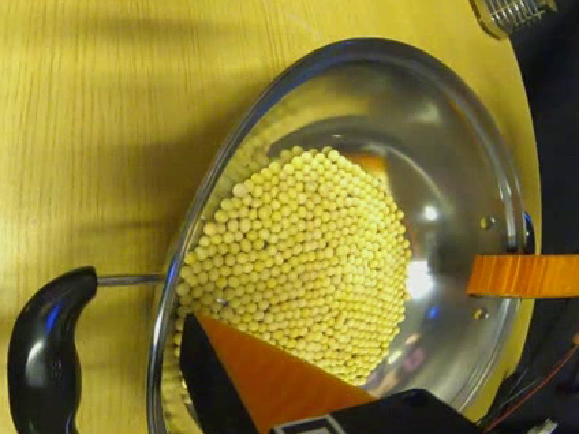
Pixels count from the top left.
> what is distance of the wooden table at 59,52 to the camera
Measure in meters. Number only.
0.163
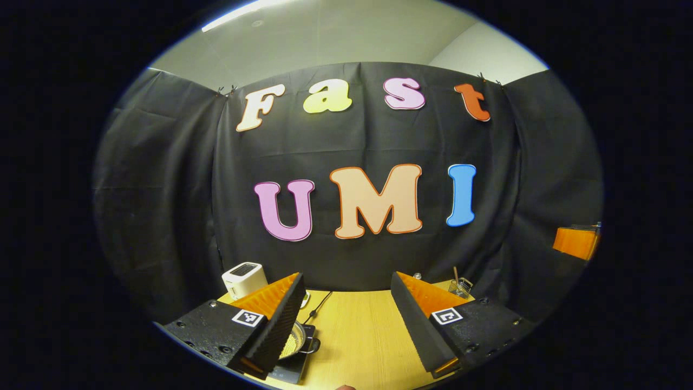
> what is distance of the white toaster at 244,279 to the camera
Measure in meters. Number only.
0.557
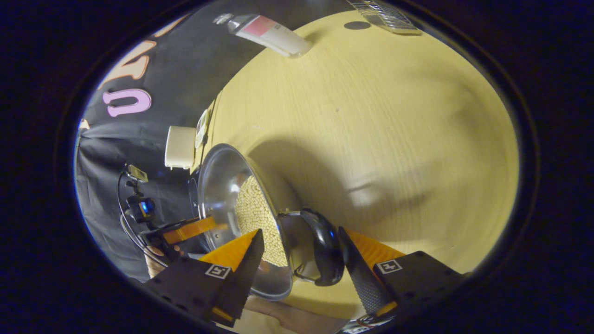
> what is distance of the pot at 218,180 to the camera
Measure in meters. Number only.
0.270
